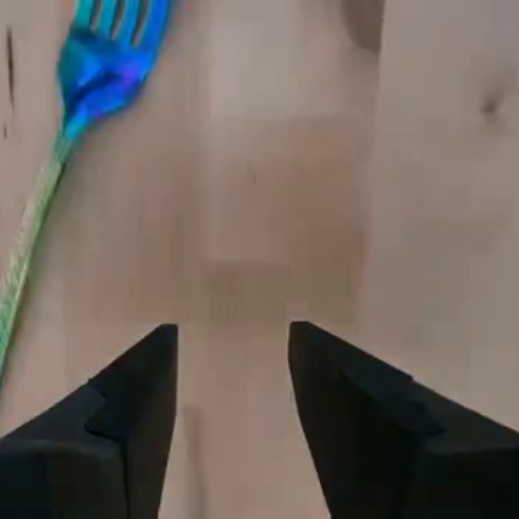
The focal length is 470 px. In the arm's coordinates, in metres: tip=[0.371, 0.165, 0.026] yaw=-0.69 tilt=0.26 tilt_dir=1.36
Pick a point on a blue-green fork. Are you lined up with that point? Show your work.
Blue-green fork: pixel (42, 216)
Where the gripper would land: (243, 318)
Error right in the picture ≈ -0.058 m
Error up in the picture ≈ 0.030 m
Picture right, in the arm's axes = (cos(yaw), sin(yaw)) = (cos(-0.69), sin(-0.69)) = (0.771, -0.637)
Picture up, in the arm's axes = (-sin(yaw), cos(yaw)) = (0.637, 0.771)
Move = error right × picture right + error up × picture up = -0.058 × (0.771, -0.637) + 0.030 × (0.637, 0.771) = (-0.026, 0.060) m
Target = tip + move = (0.371, 0.165) + (-0.026, 0.060) = (0.345, 0.225) m
Distance to move = √((-0.026)² + 0.060²) = 0.065 m
Lined up (within 0.02 m)? 0.065 ≥ 0.02, so no
